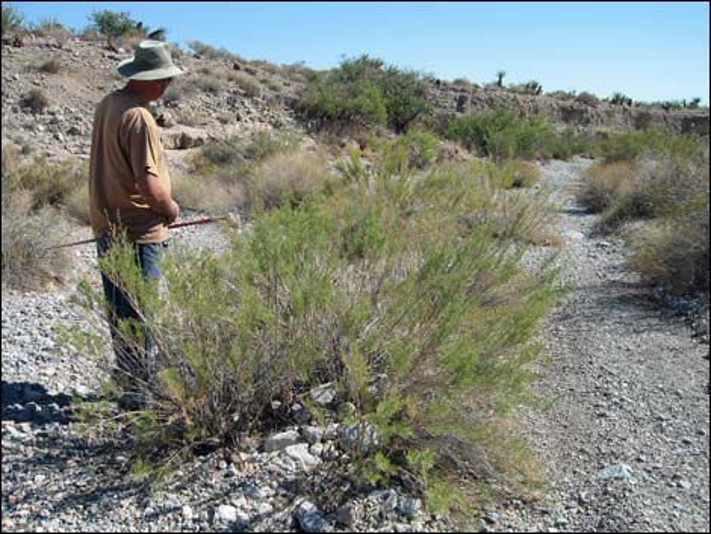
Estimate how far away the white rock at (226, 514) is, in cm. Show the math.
Edge pixels: (214, 513), (237, 513)
True span ≈ 9.9 cm
Span in pixels = 237 - 214 = 23 px
Focal length ≈ 680 px
Depth = focal length * true span / span in pixels = 680 * 9.9 / 23 = 292.7 cm
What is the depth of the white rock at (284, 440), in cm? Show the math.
Edge pixels: (263, 445), (300, 436)
True span ≈ 19.2 cm
Span in pixels = sqrt((300 - 263)^2 + (445 - 436)^2) = 38 px
Depth = focal length * true span / span in pixels = 680 * 19.2 / 38 = 343.6 cm
